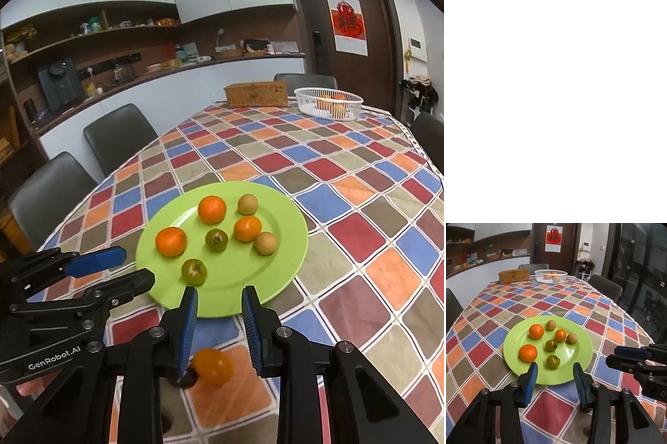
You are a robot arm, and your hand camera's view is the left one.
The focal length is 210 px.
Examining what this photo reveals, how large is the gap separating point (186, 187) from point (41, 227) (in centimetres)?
69.0

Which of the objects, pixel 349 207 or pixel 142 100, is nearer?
pixel 349 207

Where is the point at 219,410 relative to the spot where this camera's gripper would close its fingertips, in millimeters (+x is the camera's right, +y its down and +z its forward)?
(-1, 121, 4)

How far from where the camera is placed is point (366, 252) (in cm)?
21.9

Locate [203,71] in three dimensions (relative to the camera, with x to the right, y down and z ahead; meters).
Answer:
(-0.166, -1.400, 1.591)

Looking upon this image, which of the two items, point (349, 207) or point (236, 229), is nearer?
point (236, 229)

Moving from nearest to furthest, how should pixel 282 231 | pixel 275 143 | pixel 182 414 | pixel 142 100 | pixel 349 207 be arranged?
pixel 182 414
pixel 282 231
pixel 349 207
pixel 275 143
pixel 142 100

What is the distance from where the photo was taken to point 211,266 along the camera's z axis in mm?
248

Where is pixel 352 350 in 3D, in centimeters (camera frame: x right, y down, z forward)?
(5.2, 5.0, 6.0)

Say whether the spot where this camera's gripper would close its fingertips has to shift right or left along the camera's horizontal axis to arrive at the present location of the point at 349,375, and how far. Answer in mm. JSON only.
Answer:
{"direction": "right", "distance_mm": 45}

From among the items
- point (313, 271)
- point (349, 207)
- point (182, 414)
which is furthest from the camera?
point (349, 207)

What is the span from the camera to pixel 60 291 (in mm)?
264

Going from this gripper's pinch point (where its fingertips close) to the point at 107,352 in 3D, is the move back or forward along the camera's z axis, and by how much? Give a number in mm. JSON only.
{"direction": "back", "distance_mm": 63}

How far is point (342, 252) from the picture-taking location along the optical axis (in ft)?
0.753

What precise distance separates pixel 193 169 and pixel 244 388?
40.4 centimetres

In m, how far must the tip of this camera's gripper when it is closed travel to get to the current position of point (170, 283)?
0.120

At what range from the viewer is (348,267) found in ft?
0.696

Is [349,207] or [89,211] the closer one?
[349,207]

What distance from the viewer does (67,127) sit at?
0.741 metres

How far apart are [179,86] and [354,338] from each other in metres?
1.771

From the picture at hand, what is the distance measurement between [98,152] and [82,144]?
0.370 feet

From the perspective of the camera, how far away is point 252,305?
0.333 ft

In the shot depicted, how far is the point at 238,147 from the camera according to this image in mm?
485

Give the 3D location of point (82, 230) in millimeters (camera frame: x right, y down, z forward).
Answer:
(-295, 13, 375)

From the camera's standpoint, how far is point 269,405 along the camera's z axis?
0.128m

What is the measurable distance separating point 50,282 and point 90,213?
1.111 feet

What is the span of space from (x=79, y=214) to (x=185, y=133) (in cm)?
42.8
